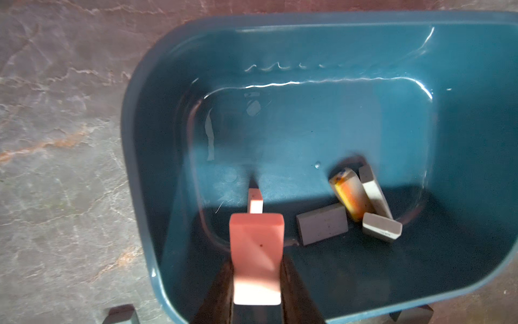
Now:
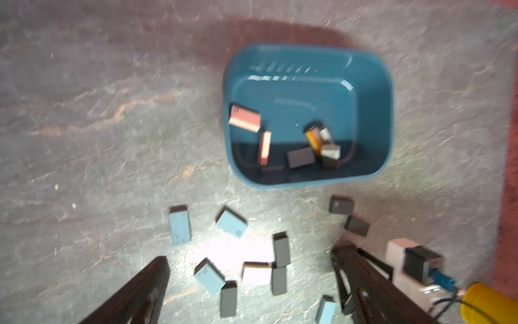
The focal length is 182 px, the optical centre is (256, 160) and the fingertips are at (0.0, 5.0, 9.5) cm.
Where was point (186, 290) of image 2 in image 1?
out of view
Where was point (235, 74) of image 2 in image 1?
[185, 86]
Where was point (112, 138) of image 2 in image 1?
out of view
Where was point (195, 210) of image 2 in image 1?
[147, 310]
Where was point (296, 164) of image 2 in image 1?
[313, 239]
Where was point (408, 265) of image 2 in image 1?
out of view
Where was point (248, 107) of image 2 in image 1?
[222, 142]
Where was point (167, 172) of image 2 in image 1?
[93, 262]
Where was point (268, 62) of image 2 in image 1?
[257, 55]
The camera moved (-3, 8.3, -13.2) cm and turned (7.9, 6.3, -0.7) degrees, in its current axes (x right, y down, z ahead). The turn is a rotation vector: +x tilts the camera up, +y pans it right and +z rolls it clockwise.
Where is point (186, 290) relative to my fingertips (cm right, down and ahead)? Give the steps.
In image 1: out of view, so can't triangulate
Estimated depth ≈ 27.5 cm
Right of the camera ≈ -10.6 cm
Down from the camera ≈ 18.4 cm
From the fingertips = (right, down, depth) - fingertips = (-10.6, 18.4, 27.5) - (0.0, 5.0, 9.5) = (-10.6, 13.4, 18.0) cm
Between the fingers? no
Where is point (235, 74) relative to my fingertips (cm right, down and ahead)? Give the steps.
In image 1: (185, 86)
Lens distortion: small
Without the rotation = (185, 86) rotated by (-7.9, -6.3, 0.7) degrees = (166, 110)
Disparity in x = 166 - 235 = -69 px
Pixels from centre = 166 - 256 = -90 px
Depth = (focal length · move right - pixels from centre · move ahead) / disparity = (182 · (-3) - (-90) · (-13.2)) / (-69) = (-546 - 1188) / (-69) = -1734 / (-69) = 25.1 cm
Right of the camera ≈ -3.0 cm
Down from the camera ≈ -11.1 cm
From the fingertips = (right, down, depth) - fingertips = (-3.0, -11.1, 25.1) - (0.0, 5.0, 9.5) = (-3.0, -16.1, 15.6) cm
Between the fingers? no
